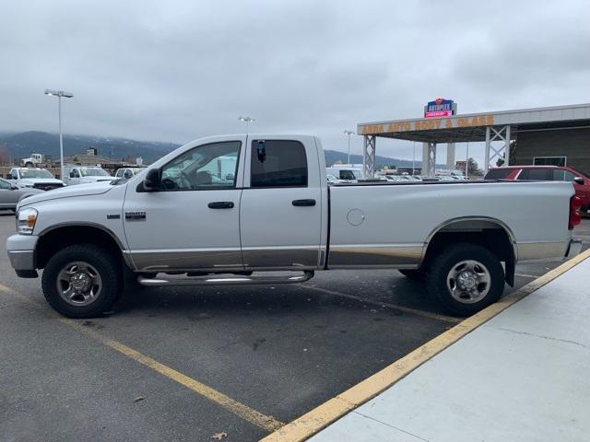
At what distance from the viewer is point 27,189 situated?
1945 centimetres

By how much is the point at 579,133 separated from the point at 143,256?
24439mm

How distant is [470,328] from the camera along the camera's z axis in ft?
15.8

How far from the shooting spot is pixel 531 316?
5.22 metres

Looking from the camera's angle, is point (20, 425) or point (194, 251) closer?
point (20, 425)

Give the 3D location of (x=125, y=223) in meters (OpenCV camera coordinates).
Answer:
(-1.83, 0.02, 5.30)

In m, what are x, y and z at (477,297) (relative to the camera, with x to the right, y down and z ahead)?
(2.06, 0.87, 5.53)

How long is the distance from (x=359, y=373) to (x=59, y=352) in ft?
9.04

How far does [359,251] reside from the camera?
17.7ft

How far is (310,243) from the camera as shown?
535 centimetres

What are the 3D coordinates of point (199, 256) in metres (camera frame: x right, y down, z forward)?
(-1.04, 0.39, 5.36)

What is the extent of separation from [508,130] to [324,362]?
874 inches

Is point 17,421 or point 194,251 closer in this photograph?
point 17,421

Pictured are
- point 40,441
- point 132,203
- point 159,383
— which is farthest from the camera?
point 132,203

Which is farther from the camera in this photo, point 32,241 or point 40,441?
point 32,241

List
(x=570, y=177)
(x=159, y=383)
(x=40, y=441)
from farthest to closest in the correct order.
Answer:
(x=570, y=177) > (x=159, y=383) > (x=40, y=441)

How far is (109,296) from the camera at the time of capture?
5461 mm

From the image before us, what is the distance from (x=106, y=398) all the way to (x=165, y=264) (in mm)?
1937

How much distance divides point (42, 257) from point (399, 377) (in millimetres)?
4163

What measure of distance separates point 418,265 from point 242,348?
2.22 m

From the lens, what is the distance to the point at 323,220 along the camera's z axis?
17.5 ft

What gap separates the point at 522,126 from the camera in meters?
24.9

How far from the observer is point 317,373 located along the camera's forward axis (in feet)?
13.4
